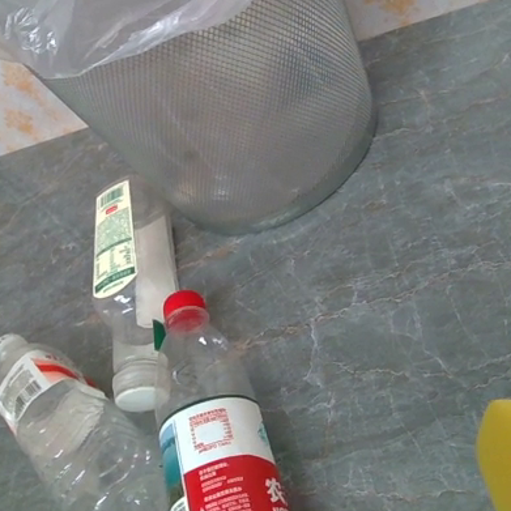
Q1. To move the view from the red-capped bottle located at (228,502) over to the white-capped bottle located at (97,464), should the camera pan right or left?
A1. Left.

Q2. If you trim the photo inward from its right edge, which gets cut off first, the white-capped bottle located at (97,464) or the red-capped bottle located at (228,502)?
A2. The red-capped bottle.

